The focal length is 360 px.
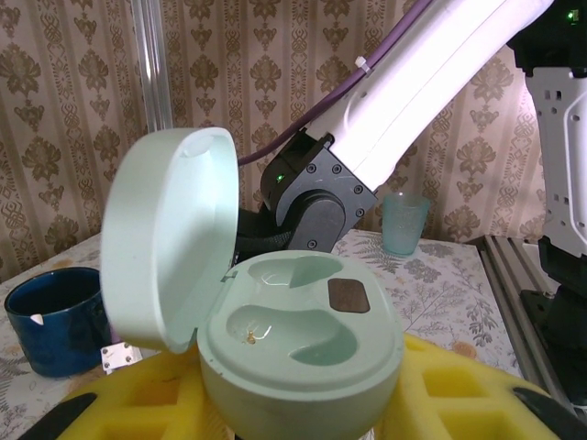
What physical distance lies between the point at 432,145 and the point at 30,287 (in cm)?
66.2

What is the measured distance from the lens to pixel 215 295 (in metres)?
0.079

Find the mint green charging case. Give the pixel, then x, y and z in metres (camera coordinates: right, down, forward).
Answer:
(303,353), at (0.001, 0.024, 0.066)

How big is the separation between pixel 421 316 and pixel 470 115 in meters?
0.394

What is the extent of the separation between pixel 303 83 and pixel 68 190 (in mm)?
483

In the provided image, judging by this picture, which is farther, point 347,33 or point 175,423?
point 347,33

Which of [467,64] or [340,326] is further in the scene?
[467,64]

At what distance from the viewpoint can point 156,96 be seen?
0.794 metres

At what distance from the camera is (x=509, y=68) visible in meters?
0.604

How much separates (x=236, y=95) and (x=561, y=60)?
608mm

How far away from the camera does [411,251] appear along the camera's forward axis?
631 millimetres

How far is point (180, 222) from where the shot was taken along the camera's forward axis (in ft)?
0.249

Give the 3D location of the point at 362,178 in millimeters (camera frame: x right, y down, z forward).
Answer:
(45, -29, 246)

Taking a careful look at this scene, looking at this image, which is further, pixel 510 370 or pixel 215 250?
pixel 510 370

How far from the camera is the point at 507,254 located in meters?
0.640

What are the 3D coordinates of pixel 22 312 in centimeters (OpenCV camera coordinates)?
(-28.3, 9.4, 36.5)

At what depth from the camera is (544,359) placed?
40.2 centimetres

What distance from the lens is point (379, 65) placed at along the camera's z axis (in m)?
0.242
